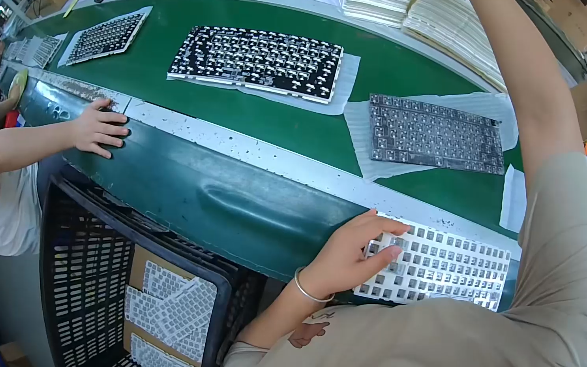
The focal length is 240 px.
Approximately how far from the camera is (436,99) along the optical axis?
1.241ft

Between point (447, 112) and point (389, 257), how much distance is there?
0.988ft

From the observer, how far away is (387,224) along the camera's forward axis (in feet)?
0.910

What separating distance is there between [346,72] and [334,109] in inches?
3.31

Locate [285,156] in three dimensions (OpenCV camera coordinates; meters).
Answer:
(-0.012, -0.041, 0.367)

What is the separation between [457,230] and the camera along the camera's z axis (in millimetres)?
338

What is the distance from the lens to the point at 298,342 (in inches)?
9.44

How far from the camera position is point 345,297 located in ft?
1.117

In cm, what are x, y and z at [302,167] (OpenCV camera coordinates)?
(1.3, -2.5, 36.5)

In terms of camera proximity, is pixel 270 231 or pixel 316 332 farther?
pixel 270 231

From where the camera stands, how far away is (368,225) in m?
0.278

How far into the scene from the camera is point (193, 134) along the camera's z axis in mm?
378

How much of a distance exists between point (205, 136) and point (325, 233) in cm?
24.5

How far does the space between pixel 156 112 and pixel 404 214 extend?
0.467 meters

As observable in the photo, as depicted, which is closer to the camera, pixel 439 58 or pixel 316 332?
pixel 316 332

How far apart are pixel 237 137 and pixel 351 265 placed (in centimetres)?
25.3

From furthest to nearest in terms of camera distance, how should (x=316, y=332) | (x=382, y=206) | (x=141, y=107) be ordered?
(x=141, y=107)
(x=382, y=206)
(x=316, y=332)

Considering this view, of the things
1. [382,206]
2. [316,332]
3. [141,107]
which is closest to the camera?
[316,332]

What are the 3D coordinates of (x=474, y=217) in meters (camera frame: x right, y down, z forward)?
(0.322, 0.063, 0.342)

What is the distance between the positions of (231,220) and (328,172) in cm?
16.5

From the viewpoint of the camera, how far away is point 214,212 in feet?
1.195

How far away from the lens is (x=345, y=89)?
380mm
